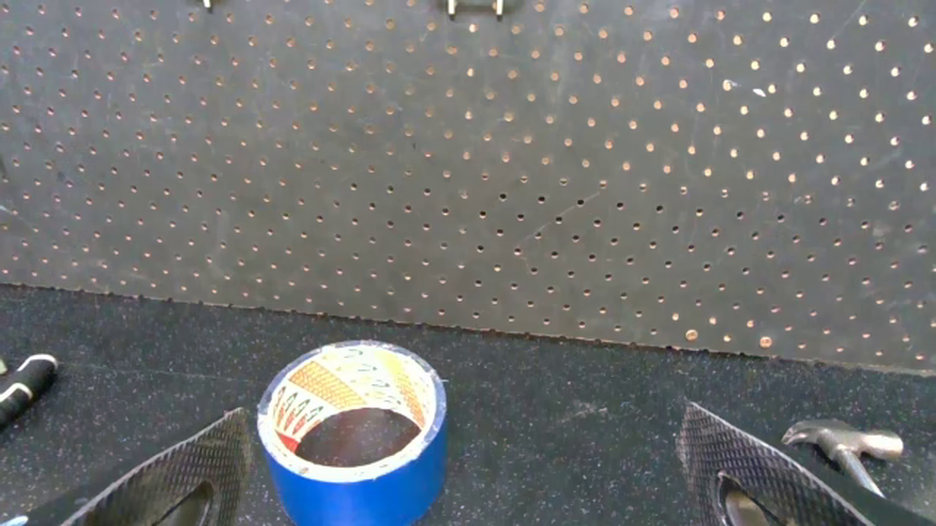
**Which way would a fan aimed from the hammer @ column 841, row 440 at the blue tape roll @ column 354, row 430 push the air, left or right as seen by the camera?**
left

**Suppose someone rolled the blue tape roll @ column 354, row 430 directly at the hammer @ column 841, row 440. Would it head toward the right or left of the photo?**
right

